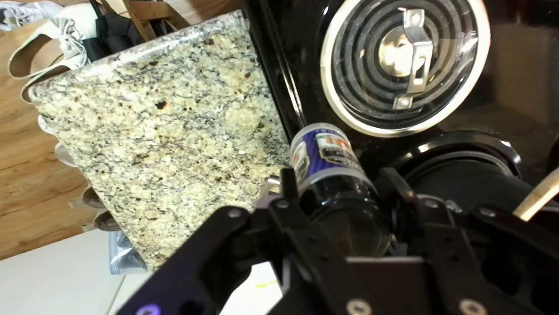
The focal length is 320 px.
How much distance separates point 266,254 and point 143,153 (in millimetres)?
359

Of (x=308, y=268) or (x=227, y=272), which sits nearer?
(x=308, y=268)

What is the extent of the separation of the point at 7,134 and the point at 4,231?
0.497 metres

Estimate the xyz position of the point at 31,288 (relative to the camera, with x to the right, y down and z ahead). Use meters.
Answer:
(-0.975, 0.508, 1.251)

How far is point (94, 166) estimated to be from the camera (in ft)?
1.417

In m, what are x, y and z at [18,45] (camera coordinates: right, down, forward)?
(-0.589, -0.251, 0.718)

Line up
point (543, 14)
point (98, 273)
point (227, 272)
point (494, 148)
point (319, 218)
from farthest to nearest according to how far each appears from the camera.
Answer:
point (98, 273) > point (494, 148) > point (543, 14) > point (319, 218) > point (227, 272)

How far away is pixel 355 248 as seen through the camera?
0.146 m

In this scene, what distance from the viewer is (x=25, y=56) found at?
0.715m

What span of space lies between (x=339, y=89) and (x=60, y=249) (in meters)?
1.588

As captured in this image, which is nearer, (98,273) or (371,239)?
(371,239)

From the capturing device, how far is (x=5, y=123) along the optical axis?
1.251 meters

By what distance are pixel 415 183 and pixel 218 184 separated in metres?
0.263

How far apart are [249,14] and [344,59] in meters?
0.106

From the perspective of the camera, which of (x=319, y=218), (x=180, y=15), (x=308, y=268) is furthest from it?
(x=180, y=15)

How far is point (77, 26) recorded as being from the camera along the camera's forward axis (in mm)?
680

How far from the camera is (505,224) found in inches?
4.43

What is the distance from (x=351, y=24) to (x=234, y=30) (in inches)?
5.38

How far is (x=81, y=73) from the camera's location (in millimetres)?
383

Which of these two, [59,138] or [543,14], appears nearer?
[543,14]

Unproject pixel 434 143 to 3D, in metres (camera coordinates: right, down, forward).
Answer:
(0.189, -0.018, 0.395)

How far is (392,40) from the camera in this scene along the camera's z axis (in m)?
0.327

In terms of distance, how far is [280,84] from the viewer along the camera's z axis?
0.346m
